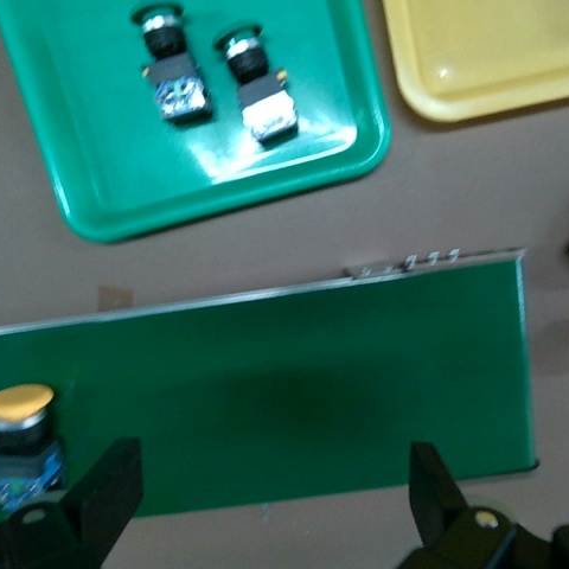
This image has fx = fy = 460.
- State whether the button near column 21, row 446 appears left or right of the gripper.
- left
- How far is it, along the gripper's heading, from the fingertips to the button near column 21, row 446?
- 13.6 centimetres
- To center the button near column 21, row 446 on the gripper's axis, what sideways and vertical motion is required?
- left by 18.1 centimetres; down by 6.3 centimetres
